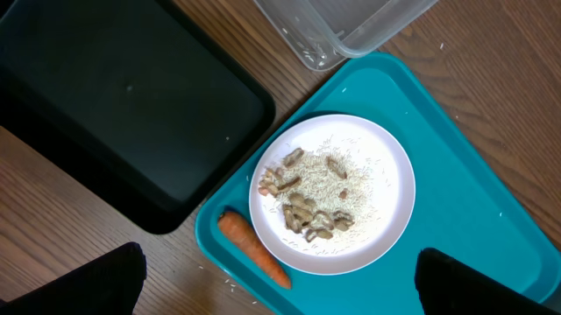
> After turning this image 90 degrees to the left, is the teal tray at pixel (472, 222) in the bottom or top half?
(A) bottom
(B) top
(B)
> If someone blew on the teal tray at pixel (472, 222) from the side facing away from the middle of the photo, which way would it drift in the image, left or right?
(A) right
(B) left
(B)
